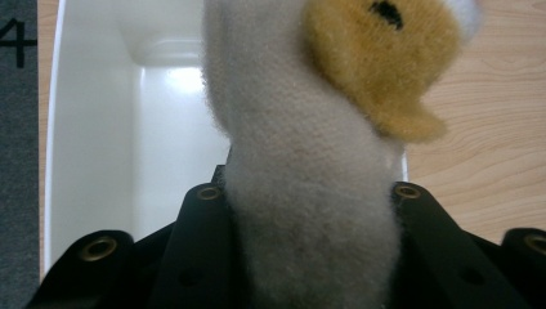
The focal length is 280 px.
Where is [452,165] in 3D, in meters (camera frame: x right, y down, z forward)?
(0.182, 0.012, 0.278)

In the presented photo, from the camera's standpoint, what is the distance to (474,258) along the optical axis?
5.7 cm

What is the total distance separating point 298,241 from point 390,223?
23mm

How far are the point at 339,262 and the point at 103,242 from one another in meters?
0.055

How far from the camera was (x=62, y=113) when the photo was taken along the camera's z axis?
155 mm

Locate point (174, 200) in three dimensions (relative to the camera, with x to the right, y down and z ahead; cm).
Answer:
(-8.3, 3.9, 23.7)

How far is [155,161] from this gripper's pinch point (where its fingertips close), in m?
0.166

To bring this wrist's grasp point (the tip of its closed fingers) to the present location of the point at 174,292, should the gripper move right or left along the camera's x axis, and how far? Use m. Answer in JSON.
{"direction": "left", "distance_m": 0.028}

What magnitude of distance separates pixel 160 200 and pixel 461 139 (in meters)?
0.297

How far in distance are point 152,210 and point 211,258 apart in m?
0.197

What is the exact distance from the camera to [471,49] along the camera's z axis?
0.295m

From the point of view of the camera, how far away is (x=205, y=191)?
84 millimetres

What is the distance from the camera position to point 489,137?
0.287 metres

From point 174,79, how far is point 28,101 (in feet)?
3.022

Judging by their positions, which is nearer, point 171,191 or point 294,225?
point 294,225

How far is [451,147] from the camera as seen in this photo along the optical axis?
28.0 centimetres

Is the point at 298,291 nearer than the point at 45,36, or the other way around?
the point at 298,291

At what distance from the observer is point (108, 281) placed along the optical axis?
0.055 metres

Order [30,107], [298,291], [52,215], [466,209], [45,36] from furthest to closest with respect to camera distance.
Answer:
[30,107] > [466,209] > [45,36] > [52,215] > [298,291]

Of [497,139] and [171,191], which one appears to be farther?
[497,139]

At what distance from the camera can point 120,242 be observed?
0.065 meters

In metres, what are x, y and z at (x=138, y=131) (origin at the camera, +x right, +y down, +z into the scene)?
(-0.113, -0.019, 0.236)

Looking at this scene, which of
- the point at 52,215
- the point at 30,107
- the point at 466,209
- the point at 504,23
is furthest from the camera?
the point at 30,107

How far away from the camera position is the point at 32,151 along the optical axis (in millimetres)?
848

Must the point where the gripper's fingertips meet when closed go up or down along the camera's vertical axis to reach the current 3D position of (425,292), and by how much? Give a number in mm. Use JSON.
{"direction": "down", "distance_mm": 21}

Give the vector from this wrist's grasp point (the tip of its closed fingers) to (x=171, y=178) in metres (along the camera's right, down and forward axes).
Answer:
(-0.096, 0.014, 0.125)

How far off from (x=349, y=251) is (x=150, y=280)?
4.7 centimetres
